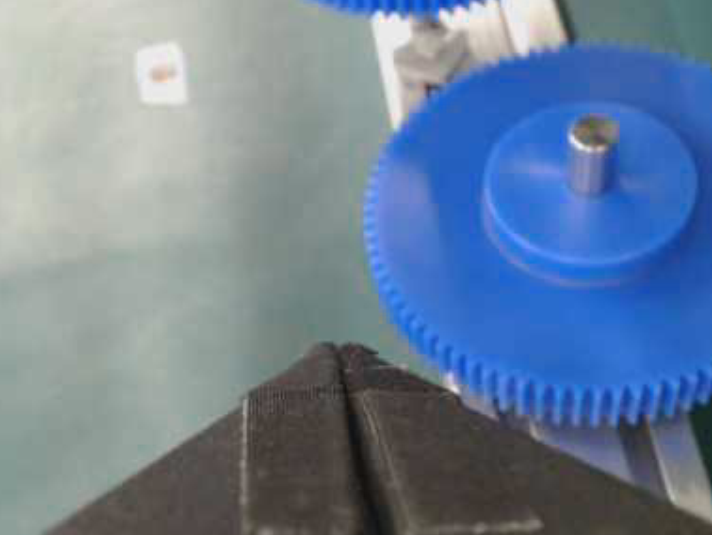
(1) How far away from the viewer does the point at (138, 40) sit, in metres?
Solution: 0.491
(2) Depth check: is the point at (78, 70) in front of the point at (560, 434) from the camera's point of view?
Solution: no
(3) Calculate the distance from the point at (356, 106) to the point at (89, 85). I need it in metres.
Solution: 0.108
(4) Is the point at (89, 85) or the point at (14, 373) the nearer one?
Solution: point at (14, 373)
